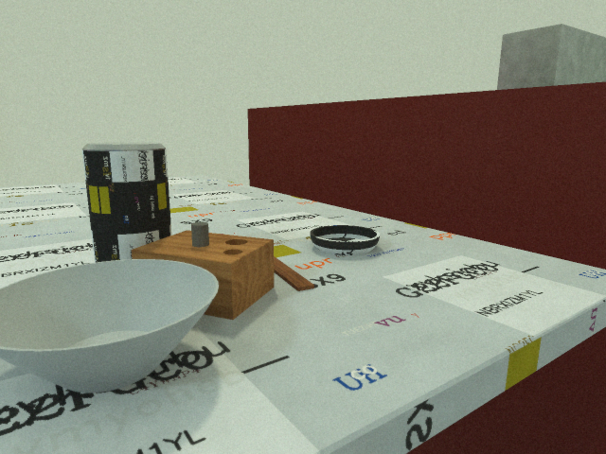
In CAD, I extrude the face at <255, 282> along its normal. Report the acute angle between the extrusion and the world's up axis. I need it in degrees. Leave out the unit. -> 90
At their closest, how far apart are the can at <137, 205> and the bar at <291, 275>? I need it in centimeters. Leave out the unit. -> 9
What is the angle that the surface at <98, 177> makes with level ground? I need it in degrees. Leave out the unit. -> 90
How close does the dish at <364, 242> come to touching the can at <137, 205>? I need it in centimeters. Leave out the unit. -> 15
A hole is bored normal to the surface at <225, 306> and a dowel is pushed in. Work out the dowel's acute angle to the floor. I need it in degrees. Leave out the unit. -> 0
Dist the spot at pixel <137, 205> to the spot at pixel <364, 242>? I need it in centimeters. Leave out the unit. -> 23
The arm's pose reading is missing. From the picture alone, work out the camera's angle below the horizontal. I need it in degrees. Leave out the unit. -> 13
